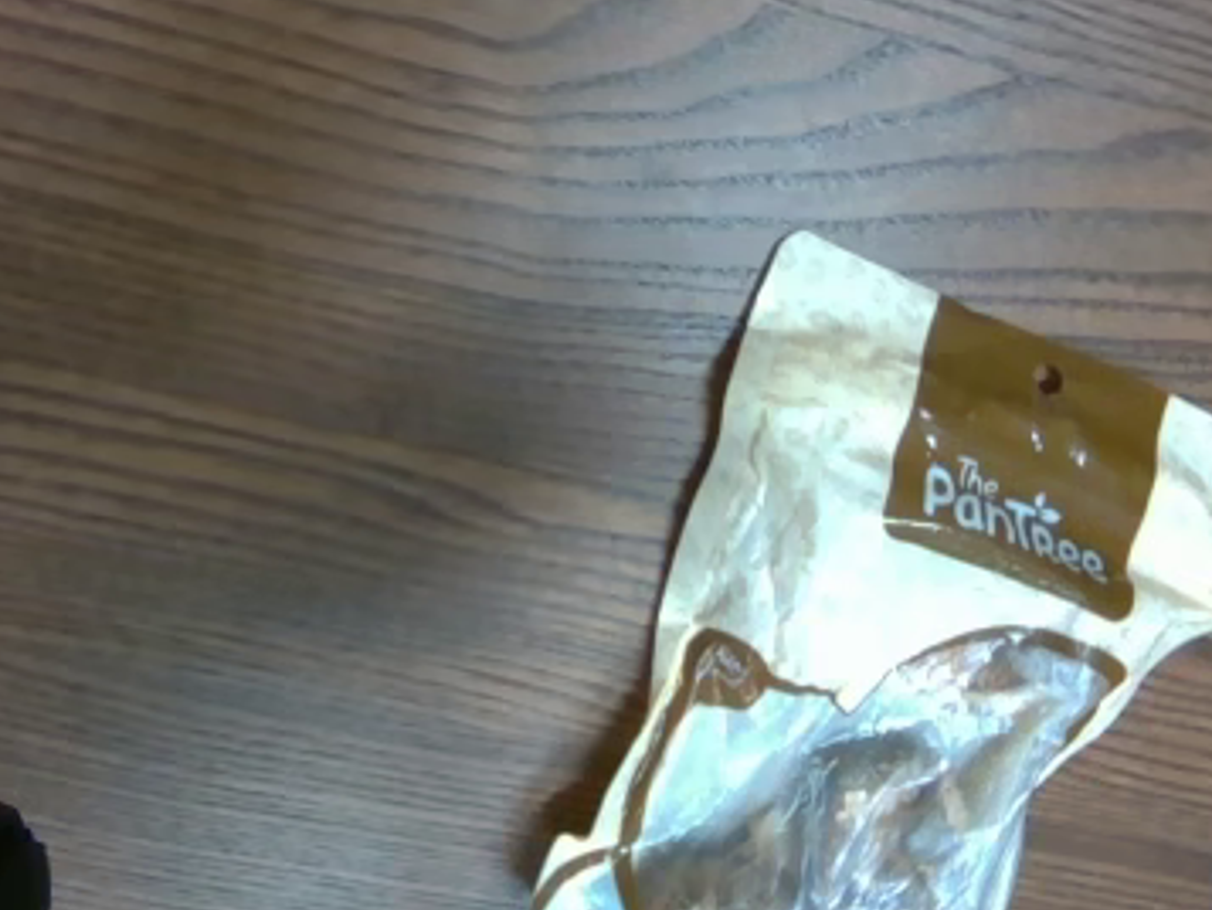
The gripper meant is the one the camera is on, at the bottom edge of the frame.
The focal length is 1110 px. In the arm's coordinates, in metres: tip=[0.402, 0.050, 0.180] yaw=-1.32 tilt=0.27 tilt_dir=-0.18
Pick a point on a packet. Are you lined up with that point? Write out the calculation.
Packet: pixel (976, 521)
Spot straight below the gripper: (527, 456)
Gap right in the image ≈ 0.107 m
Gap up in the image ≈ -0.012 m
Image right, in the arm's axes = (cos(yaw), sin(yaw)) = (cos(-1.32), sin(-1.32)) = (0.248, -0.969)
Image up, in the arm's axes = (-sin(yaw), cos(yaw)) = (0.969, 0.248)
Move = gap right * image right + gap up * image up = 0.107 * (0.248, -0.969) + (-0.012) * (0.969, 0.248) = (0.015, -0.107) m
Goal = tip + move = (0.402, 0.050) + (0.015, -0.107) = (0.417, -0.057) m
Distance to move = sqrt(0.015^2 + (-0.107)^2) = 0.108 m
Lined up (within 0.02 m)? 0.108 >= 0.02, so no
